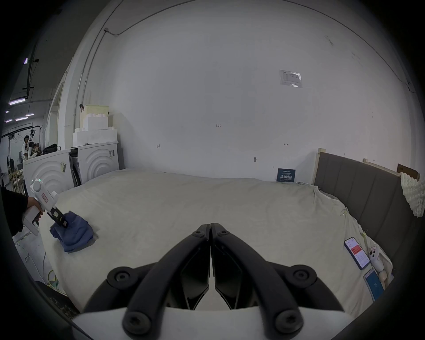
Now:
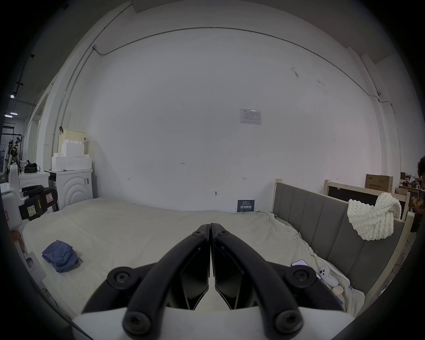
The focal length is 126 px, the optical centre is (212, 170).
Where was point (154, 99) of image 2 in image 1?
[182, 62]
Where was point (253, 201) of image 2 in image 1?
[294, 171]
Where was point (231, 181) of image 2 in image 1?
[272, 146]
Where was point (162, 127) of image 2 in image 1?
[194, 89]
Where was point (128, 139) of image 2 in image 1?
[156, 105]
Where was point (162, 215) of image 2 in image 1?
[196, 182]
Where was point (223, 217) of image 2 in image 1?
[264, 186]
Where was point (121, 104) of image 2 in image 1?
[145, 72]
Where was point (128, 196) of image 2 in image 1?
[158, 165]
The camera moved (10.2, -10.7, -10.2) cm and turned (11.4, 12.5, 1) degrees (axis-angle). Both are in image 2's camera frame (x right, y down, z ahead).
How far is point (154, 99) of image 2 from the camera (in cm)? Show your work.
Same point in image 1: (182, 62)
Lens distortion: too large to triangulate
Depth ≈ 118.4 cm
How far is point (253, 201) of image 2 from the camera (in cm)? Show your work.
Same point in image 1: (294, 171)
Lens distortion: too large to triangulate
Depth ≈ 122.4 cm
